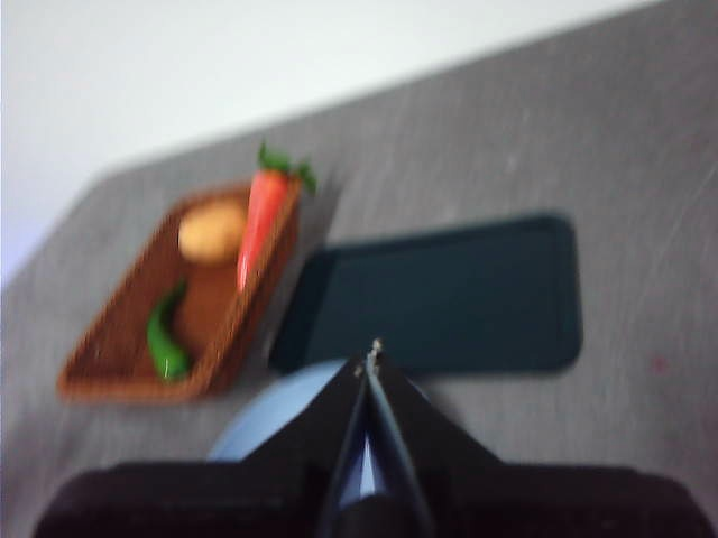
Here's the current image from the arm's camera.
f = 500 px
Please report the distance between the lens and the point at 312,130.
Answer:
29.5in
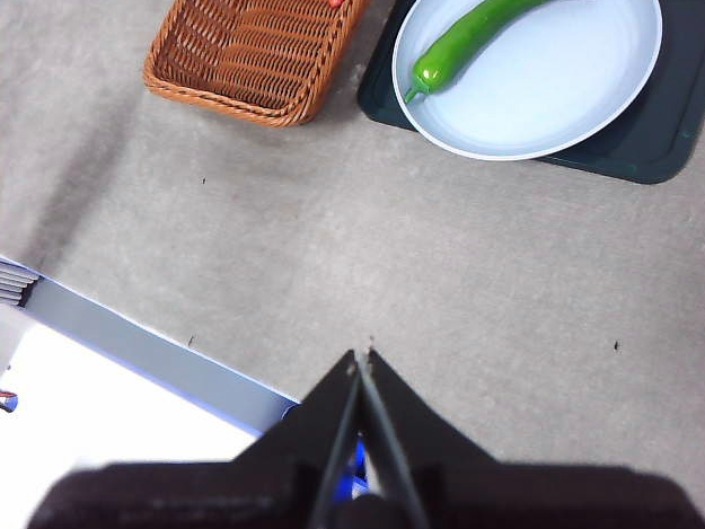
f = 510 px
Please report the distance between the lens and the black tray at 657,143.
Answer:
14.3in
